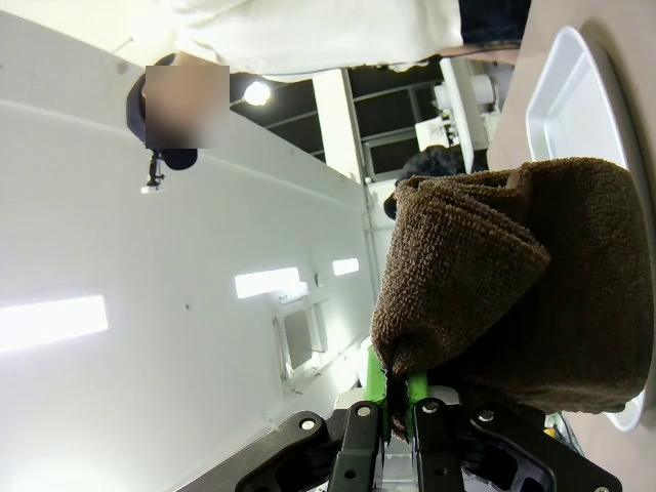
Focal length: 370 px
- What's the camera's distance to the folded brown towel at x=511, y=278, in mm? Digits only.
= 99
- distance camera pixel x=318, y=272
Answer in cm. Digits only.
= 412.1
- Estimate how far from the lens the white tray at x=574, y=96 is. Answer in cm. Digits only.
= 30.6
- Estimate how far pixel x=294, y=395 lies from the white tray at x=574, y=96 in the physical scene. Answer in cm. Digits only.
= 323.6
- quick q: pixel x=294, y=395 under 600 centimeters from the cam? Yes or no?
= yes
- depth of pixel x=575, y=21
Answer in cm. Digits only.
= 23.4
